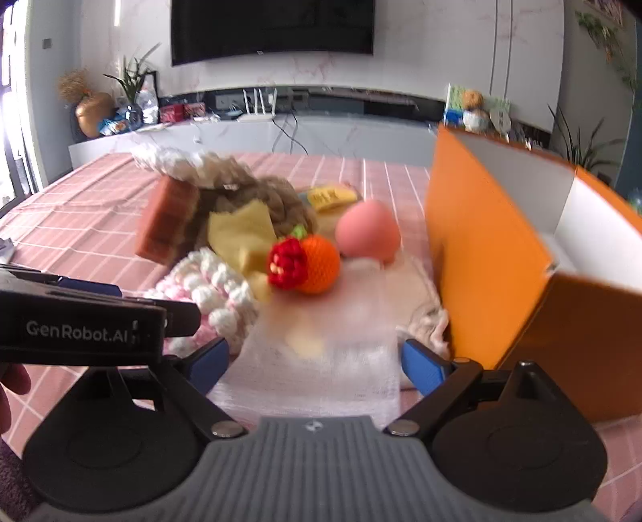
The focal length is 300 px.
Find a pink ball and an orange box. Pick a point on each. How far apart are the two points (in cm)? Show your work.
Pink ball: at (366, 231), depth ~ 22.1 cm
Orange box: at (536, 249), depth ~ 8.7 cm
Gap in the image plane ~ 4.7 cm
Depth gap = 22.1 - 8.7 = 13.4 cm
Straight-line distance = sqrt(gap in the image plane**2 + depth gap**2) = sqrt(4.7**2 + 13.4**2) = 14.2 cm
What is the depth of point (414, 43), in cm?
119.1
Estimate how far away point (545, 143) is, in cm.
130.8
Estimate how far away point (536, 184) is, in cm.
29.9
